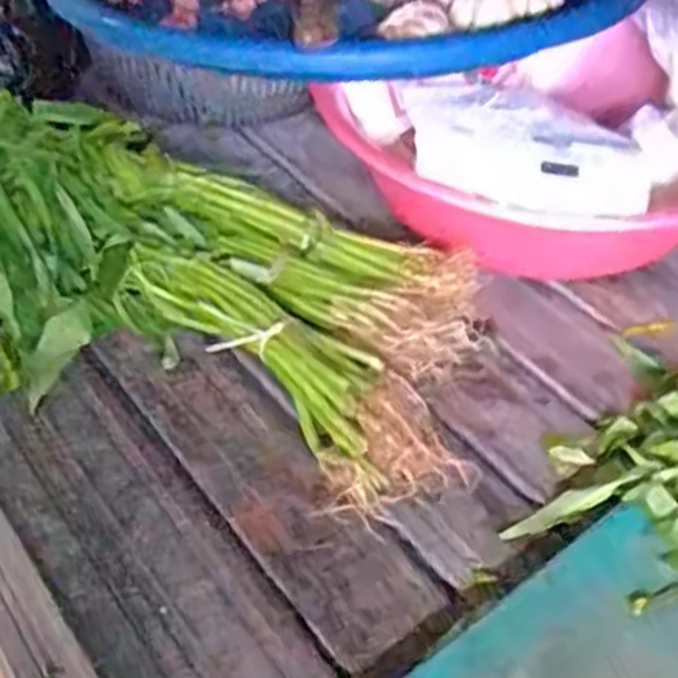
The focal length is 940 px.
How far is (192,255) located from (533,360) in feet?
0.830

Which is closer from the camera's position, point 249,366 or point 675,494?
point 675,494

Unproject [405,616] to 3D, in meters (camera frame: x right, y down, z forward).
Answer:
(0.036, 0.149, 0.509)

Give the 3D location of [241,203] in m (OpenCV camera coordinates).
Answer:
(-0.074, -0.103, 0.714)

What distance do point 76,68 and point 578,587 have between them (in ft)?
1.854

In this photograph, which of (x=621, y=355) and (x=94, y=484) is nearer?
(x=94, y=484)

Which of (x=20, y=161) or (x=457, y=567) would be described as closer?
(x=457, y=567)

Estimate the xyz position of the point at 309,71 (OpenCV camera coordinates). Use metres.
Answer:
(-0.019, -0.171, 0.601)

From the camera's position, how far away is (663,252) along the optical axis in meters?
0.714

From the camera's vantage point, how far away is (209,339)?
0.648 m

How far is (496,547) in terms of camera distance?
1.810 feet

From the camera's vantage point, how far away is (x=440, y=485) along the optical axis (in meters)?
0.570

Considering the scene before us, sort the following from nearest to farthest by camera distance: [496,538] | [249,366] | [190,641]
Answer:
1. [190,641]
2. [496,538]
3. [249,366]

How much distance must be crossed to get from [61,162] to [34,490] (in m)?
0.228

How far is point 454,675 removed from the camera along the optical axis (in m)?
0.467

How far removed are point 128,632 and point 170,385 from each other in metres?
0.179

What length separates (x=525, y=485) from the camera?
1.943 feet

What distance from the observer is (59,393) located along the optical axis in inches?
24.28

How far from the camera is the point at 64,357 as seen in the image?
0.634 metres

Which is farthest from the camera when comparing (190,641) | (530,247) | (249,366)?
(530,247)

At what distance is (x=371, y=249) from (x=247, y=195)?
109 mm

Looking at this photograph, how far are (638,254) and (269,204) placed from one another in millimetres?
282

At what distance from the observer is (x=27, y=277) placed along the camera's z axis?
0.643m
